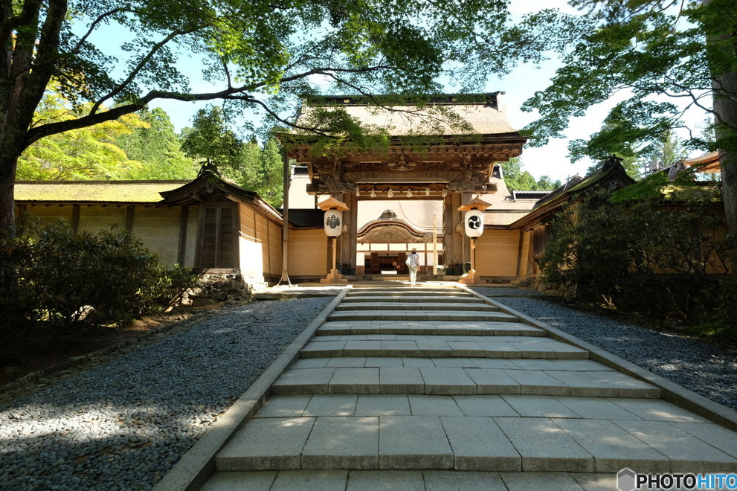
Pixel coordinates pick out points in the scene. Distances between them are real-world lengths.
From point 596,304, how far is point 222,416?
8.79 m

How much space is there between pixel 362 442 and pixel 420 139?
766 cm

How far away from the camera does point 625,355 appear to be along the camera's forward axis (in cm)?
462

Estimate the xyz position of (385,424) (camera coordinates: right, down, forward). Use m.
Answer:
(0.14, 1.45, 2.85)

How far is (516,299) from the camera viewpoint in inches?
354

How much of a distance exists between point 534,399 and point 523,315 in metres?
3.63

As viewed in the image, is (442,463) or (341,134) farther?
(341,134)

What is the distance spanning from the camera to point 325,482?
2.25 m

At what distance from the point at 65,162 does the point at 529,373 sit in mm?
18056

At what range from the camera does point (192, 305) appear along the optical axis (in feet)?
34.6

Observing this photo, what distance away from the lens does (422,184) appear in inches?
552

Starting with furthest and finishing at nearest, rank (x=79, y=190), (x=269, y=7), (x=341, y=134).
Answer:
(x=79, y=190), (x=341, y=134), (x=269, y=7)

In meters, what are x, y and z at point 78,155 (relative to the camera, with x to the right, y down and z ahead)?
(-12.51, -3.86, 15.12)

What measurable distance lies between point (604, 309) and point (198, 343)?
345 inches

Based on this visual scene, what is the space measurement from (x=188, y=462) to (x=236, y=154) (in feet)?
20.9

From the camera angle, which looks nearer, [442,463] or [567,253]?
[442,463]

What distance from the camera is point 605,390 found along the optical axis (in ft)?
11.7

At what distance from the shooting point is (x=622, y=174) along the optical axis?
1042cm

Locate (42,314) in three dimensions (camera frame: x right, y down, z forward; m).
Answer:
(-4.65, 0.98, 4.99)

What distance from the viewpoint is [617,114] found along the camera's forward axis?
606cm

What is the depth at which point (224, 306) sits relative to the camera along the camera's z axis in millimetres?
9480

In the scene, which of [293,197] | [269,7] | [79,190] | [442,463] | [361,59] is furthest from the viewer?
[293,197]

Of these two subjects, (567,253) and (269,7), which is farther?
(567,253)
